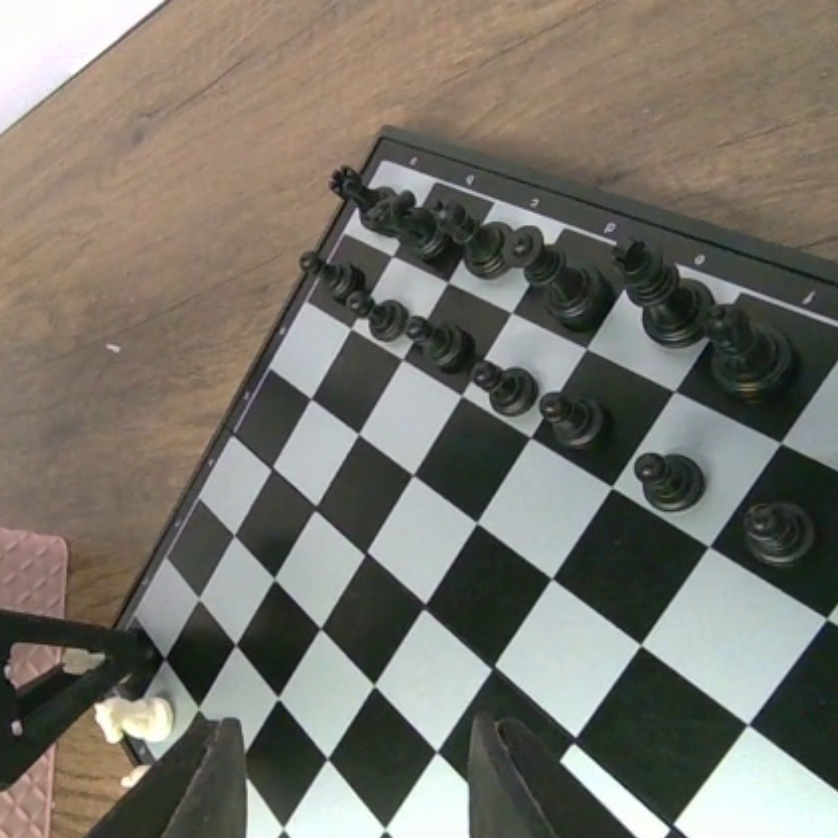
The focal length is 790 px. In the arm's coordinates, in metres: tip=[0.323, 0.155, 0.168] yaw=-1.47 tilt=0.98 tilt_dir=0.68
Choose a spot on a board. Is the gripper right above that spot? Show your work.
Board: at (389, 563)
Going straight down, the gripper lands at: (705, 760)
Error right in the picture ≈ -0.094 m
Error up in the picture ≈ 0.064 m
Picture right, in the arm's axes = (cos(yaw), sin(yaw)) = (cos(-1.47), sin(-1.47)) = (0.101, -0.995)
Picture up, in the arm's axes = (-sin(yaw), cos(yaw)) = (0.995, 0.101)
Move = error right × picture right + error up × picture up = -0.094 × (0.101, -0.995) + 0.064 × (0.995, 0.101) = (0.054, 0.100) m
Target = tip + move = (0.323, 0.155) + (0.054, 0.100) = (0.377, 0.255) m
Distance to move = √(0.054² + 0.100²) = 0.114 m
Lined up (within 0.02 m)? 0.114 ≥ 0.02, so no
